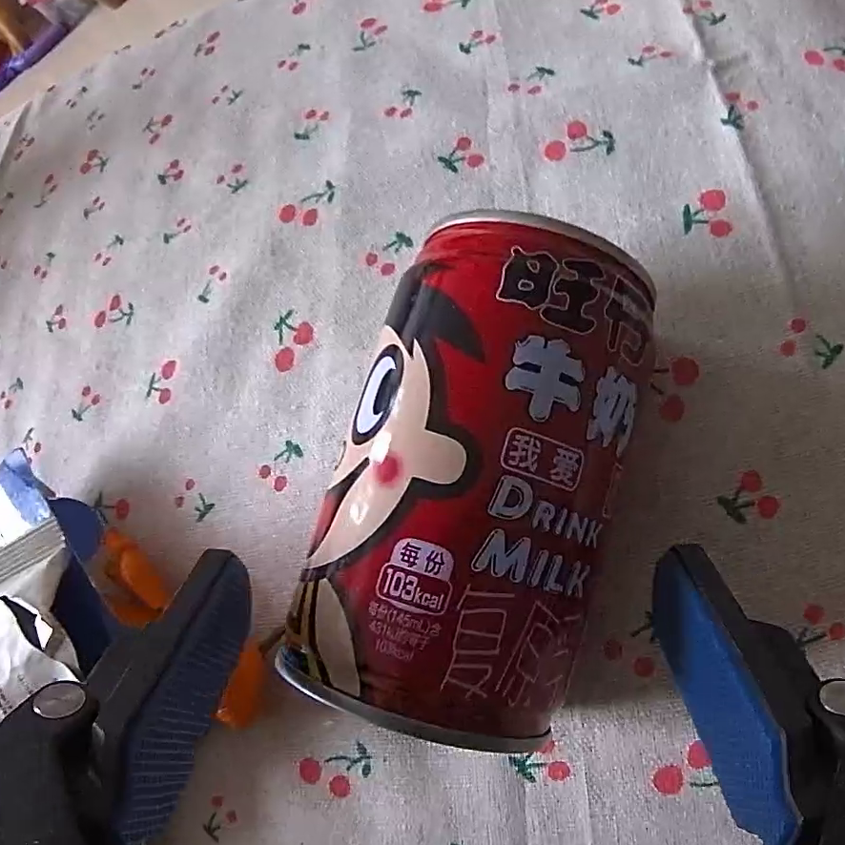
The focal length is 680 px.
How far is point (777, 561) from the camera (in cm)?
11.7
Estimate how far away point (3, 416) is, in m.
0.201
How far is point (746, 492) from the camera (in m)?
0.125
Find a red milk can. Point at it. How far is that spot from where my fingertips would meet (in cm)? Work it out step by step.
Where the fingertips would meet: at (457, 549), depth ≈ 12.9 cm
Red milk can: at (483, 476), depth ≈ 9.7 cm
Forward = object depth - fingertip depth = 9.7 - 12.9 = -3.2 cm
Right of the fingertips ≈ 0.3 cm
Down from the fingertips ≈ -2.0 cm
Straight-line distance = √(forward² + right² + down²) = √((-3.2)² + 0.3² + (-2.0)²) = 3.8 cm
